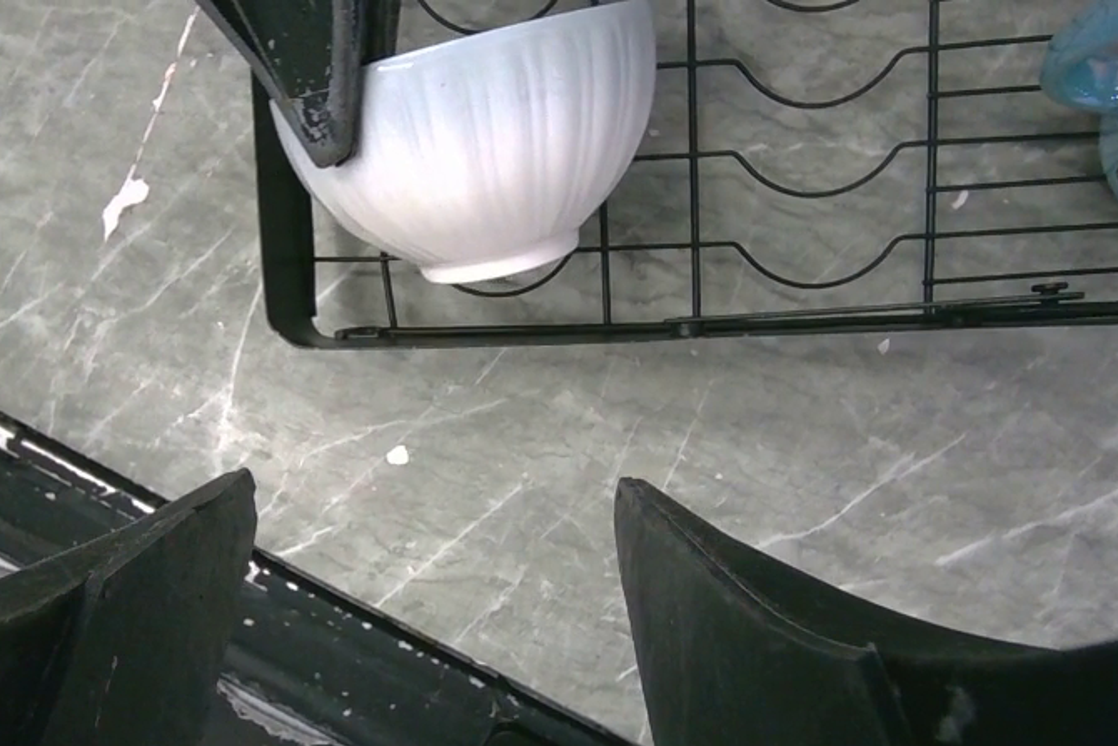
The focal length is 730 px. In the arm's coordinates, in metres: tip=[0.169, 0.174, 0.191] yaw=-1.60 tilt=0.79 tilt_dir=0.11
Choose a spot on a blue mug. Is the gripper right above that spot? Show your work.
Blue mug: at (1097, 74)
Spot straight below the gripper: (505, 402)
Offset right in the image ~ 0.210 m
Offset up in the image ~ 0.121 m
Image right, in the arm's axes = (cos(yaw), sin(yaw)) = (cos(-1.60), sin(-1.60)) = (-0.029, -1.000)
Image up, in the arm's axes = (-sin(yaw), cos(yaw)) = (1.000, -0.029)
Move = offset right * image right + offset up * image up = 0.210 * (-0.029, -1.000) + 0.121 * (1.000, -0.029) = (0.115, -0.214) m
Target = tip + move = (0.169, 0.174) + (0.115, -0.214) = (0.284, -0.040) m
Distance to move = sqrt(0.115**2 + (-0.214)**2) = 0.243 m
Lined up (within 0.02 m)? 0.243 >= 0.02, so no
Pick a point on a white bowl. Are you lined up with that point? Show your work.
White bowl: at (506, 112)
Spot straight below the gripper: (505, 402)
Offset right in the image ~ 0.012 m
Offset up in the image ~ 0.084 m
Image right, in the arm's axes = (cos(yaw), sin(yaw)) = (cos(-1.60), sin(-1.60)) = (-0.029, -1.000)
Image up, in the arm's axes = (-sin(yaw), cos(yaw)) = (1.000, -0.029)
Move = offset right * image right + offset up * image up = 0.012 * (-0.029, -1.000) + 0.084 * (1.000, -0.029) = (0.084, -0.014) m
Target = tip + move = (0.169, 0.174) + (0.084, -0.014) = (0.253, 0.160) m
Distance to move = sqrt(0.084**2 + (-0.014)**2) = 0.085 m
Lined up (within 0.02 m)? 0.085 >= 0.02, so no
